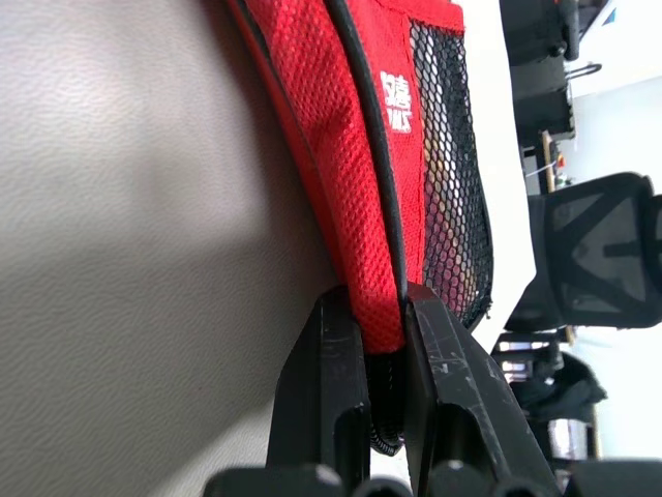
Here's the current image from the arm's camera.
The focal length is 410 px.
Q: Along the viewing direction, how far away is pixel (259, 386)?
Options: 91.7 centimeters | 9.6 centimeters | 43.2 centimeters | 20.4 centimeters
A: 9.6 centimeters
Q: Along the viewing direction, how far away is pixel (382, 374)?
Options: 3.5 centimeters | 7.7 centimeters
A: 7.7 centimeters
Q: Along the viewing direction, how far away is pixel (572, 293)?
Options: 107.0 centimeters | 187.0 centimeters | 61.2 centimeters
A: 107.0 centimeters
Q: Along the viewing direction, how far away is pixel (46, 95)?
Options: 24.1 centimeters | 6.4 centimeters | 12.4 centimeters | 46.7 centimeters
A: 6.4 centimeters
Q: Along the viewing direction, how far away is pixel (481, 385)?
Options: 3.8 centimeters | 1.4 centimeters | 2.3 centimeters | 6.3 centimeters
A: 6.3 centimeters
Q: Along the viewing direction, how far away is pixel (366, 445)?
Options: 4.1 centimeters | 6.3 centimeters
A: 6.3 centimeters
